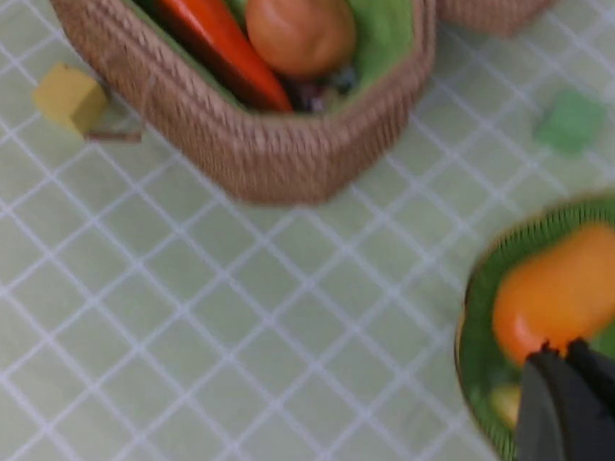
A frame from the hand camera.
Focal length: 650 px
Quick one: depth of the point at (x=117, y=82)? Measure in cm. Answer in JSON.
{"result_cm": 47.3}
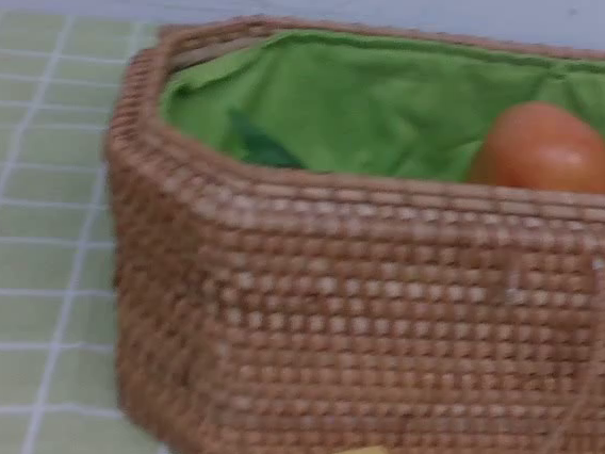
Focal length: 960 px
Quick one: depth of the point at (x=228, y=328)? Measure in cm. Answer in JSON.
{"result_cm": 30.9}
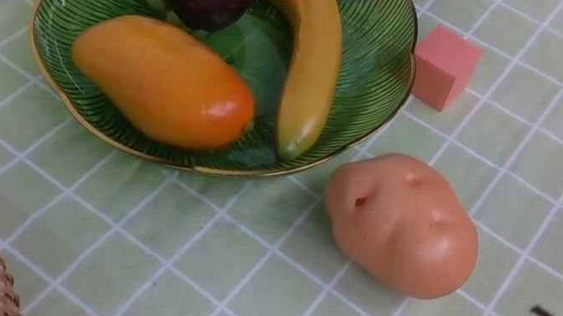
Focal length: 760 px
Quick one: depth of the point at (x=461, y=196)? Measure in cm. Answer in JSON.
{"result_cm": 48.6}
